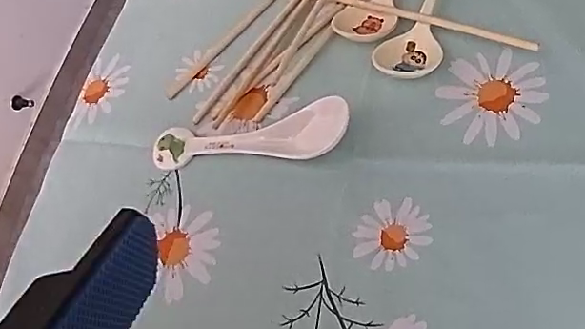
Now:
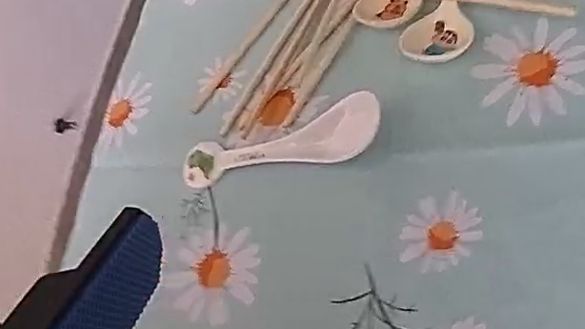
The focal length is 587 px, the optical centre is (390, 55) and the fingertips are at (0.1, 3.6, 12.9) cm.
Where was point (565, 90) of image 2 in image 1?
[521, 117]
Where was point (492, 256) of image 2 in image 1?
[437, 260]
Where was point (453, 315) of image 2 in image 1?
[397, 311]
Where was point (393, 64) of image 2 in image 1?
[364, 75]
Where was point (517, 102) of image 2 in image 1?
[475, 123]
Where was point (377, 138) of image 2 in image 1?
[343, 141]
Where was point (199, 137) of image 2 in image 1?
[172, 122]
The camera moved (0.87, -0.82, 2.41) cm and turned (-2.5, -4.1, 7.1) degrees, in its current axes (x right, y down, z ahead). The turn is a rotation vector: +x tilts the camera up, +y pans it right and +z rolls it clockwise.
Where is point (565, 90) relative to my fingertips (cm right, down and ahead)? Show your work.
Same point in image 1: (521, 117)
Lens distortion: small
Corrected for the turn = (521, 117) rotated by (2.5, 4.1, -7.1) degrees = (571, 73)
Disparity in y = 73 - 90 = -17 px
Pixels from centre = 73 - 55 = 18 px
Depth = (focal length * move down - pixels from centre * move ahead) / disparity = (587 * (-0.82) - 18 * 2.41) / (-17) = (-481.34 - 43.38) / (-17) = -524.72 / (-17) = 30.9 cm
Right of the camera ~ 9.5 cm
Down from the camera ~ 1.9 cm
From the fingertips = (right, down, depth) - fingertips = (9.5, 1.9, 30.9) - (0.1, 3.6, 12.9) = (9.4, -1.7, 18.0) cm
Between the fingers? no
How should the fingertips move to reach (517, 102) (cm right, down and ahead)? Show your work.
Same point in image 1: (475, 123)
Lens distortion: small
Corrected for the turn = (475, 123) rotated by (2.5, 4.1, -7.1) degrees = (524, 84)
Disparity in y = 84 - 102 = -18 px
Pixels from centre = 84 - 55 = 29 px
Depth = (focal length * move down - pixels from centre * move ahead) / disparity = (587 * (-0.82) - 29 * 2.41) / (-18) = (-481.34 - 69.89) / (-18) = -551.23 / (-18) = 30.6 cm
Right of the camera ~ 6.8 cm
Down from the camera ~ 2.5 cm
From the fingertips = (right, down, depth) - fingertips = (6.8, 2.5, 30.6) - (0.1, 3.6, 12.9) = (6.7, -1.1, 17.7) cm
Between the fingers? no
